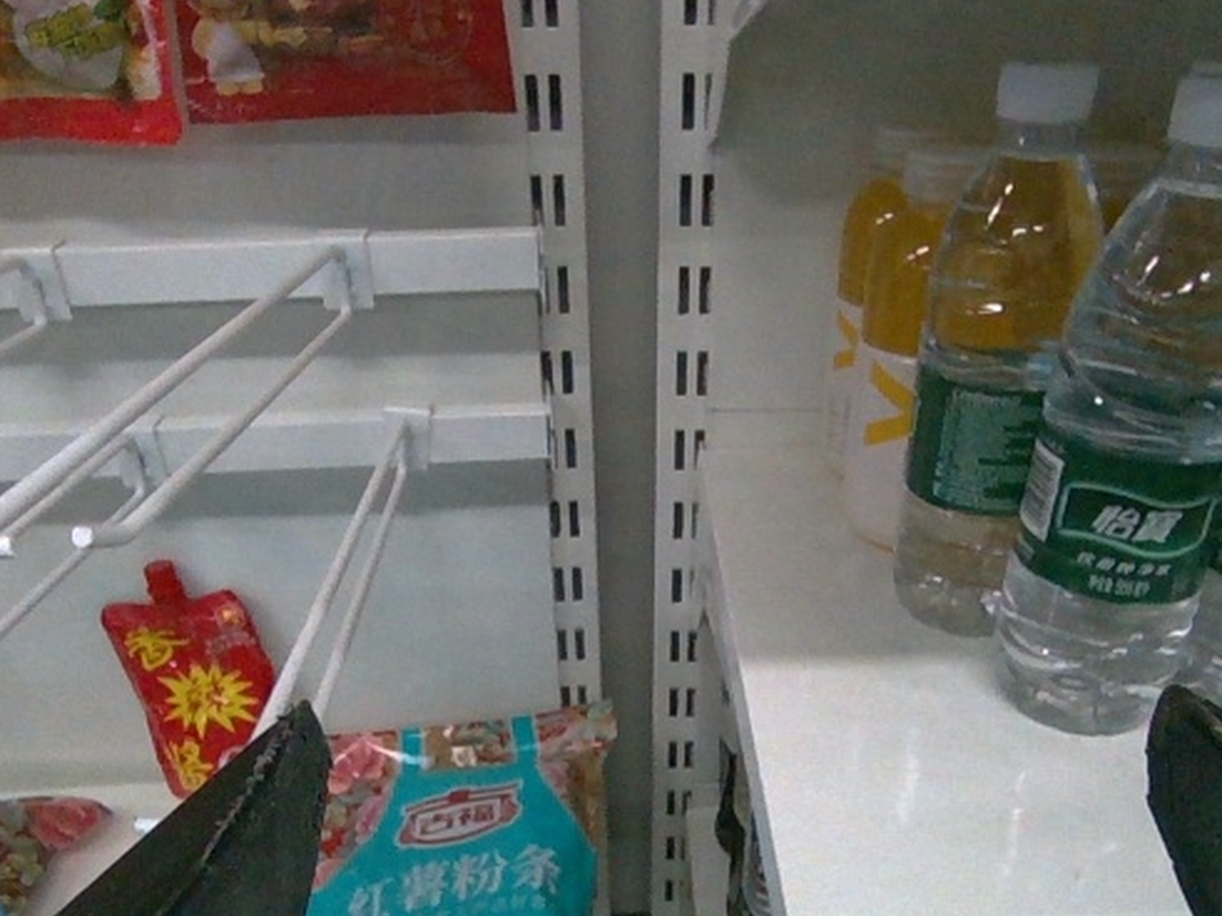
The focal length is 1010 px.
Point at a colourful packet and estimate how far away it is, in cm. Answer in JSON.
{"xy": [312, 8], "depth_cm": 41.4}
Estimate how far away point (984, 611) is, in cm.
41.9
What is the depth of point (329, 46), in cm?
42.2
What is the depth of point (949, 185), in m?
0.409
